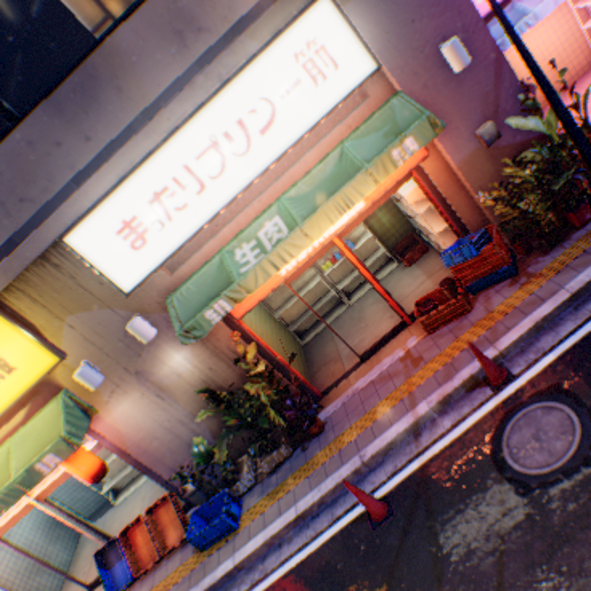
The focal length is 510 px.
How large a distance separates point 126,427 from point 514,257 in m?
7.80

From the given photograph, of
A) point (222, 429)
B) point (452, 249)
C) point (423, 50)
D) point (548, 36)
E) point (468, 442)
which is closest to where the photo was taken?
point (468, 442)

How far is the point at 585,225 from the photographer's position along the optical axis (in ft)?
26.7

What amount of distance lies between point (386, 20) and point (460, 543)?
725 cm

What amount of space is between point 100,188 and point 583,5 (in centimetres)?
1106

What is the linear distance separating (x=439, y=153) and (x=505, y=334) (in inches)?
128

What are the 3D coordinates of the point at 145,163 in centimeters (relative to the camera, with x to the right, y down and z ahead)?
(-222, -201, 806)

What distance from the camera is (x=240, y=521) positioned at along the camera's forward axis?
30.6ft

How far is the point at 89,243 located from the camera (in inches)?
332

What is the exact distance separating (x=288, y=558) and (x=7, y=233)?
21.4 feet

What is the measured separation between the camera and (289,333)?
1251 cm

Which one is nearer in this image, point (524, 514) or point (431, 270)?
point (524, 514)

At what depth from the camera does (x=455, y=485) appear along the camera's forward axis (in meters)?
6.73

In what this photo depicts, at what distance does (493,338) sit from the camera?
7.85 metres

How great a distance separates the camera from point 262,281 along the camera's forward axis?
8.04 metres

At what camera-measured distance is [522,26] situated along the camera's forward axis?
9192mm

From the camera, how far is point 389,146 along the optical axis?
7.45 metres

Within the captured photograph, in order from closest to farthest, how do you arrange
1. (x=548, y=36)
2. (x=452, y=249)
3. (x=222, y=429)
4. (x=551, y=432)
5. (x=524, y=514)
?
(x=524, y=514) < (x=551, y=432) < (x=452, y=249) < (x=222, y=429) < (x=548, y=36)

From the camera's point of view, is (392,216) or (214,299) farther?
(392,216)

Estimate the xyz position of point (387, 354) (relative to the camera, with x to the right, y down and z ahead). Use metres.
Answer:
(1.80, 1.12, 9.68)

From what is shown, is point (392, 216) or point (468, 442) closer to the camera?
point (468, 442)

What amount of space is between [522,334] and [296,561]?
4.89m

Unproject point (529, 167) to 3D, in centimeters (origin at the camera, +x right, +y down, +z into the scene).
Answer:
(384, -209, 801)
